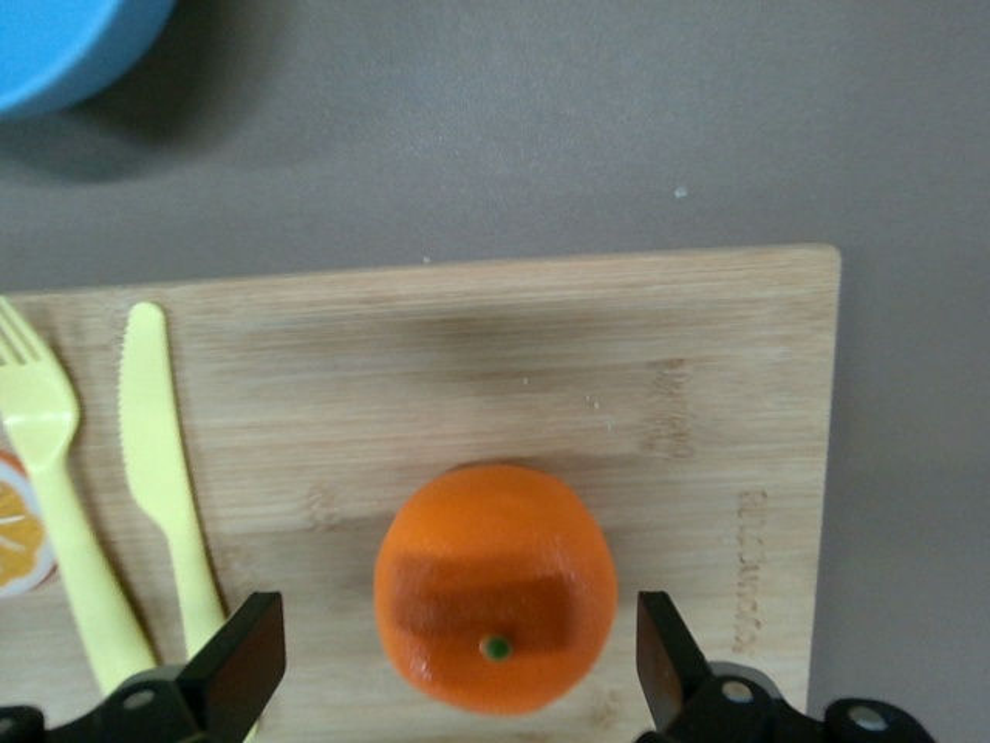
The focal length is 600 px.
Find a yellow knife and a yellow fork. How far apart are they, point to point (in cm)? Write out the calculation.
Yellow knife: pixel (163, 465), depth ~ 20.8 cm
Yellow fork: pixel (54, 480), depth ~ 20.5 cm
Offset in the image plane ~ 3.6 cm
Depth offset = 20.8 - 20.5 = 0.3 cm
Total distance = sqrt(offset in the image plane**2 + depth offset**2) = sqrt(3.6**2 + 0.3**2) = 3.6 cm
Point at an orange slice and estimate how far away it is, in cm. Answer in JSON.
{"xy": [16, 542], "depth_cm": 21.3}
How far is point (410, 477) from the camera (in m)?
0.210
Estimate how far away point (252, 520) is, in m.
0.214
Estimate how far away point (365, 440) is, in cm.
20.7
